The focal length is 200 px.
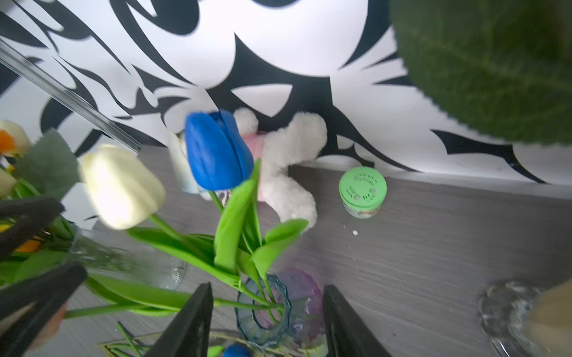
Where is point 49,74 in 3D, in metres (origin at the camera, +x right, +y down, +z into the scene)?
(-0.576, -0.252, 0.508)

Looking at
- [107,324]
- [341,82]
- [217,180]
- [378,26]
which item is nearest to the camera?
[217,180]

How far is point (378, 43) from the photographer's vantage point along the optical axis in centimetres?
21.3

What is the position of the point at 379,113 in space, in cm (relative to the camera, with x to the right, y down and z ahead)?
(14.9, -8.9, 28.5)

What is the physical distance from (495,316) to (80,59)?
801mm

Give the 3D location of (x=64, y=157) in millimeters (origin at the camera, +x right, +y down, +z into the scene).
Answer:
(-303, -30, 287)

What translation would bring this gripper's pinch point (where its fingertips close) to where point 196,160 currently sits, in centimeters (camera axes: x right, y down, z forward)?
(-4.0, -6.0, 0.4)

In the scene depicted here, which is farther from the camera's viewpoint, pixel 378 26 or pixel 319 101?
pixel 319 101

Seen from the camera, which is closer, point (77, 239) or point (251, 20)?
point (251, 20)

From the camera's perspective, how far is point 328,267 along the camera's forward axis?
32.5 cm

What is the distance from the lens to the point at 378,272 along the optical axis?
0.30m

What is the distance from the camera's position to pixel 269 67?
289 mm

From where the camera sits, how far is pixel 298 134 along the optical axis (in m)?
0.31

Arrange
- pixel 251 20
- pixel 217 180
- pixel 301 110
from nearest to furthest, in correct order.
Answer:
pixel 217 180
pixel 251 20
pixel 301 110

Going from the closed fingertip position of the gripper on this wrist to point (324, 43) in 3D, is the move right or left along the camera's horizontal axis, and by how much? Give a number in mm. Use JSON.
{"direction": "right", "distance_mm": 57}

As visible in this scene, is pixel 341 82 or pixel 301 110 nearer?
pixel 341 82

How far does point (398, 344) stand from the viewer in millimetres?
257

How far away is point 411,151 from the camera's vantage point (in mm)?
322

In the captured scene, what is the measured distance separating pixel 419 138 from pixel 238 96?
0.992 ft

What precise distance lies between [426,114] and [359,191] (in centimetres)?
12.7

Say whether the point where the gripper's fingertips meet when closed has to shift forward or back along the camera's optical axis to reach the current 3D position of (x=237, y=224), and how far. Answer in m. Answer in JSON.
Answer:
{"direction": "forward", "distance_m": 0.036}

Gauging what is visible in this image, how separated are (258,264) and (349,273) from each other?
212mm

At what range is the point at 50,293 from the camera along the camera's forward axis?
0.09m

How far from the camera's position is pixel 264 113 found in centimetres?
37.5

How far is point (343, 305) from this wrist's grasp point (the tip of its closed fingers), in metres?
0.03

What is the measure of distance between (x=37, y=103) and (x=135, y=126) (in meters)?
0.22

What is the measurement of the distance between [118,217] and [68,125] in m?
0.72
